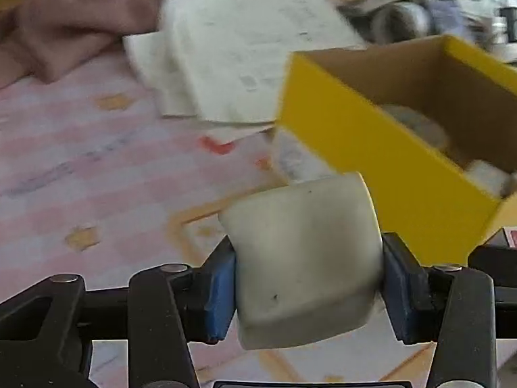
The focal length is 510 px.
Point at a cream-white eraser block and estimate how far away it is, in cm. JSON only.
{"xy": [307, 244], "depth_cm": 13.5}
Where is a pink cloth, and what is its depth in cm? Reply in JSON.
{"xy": [55, 30], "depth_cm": 55.0}
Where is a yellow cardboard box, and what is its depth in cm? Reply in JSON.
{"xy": [495, 116], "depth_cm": 54.3}
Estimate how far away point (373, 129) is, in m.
0.367
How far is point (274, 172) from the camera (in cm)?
47.2
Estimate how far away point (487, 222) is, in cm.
30.4
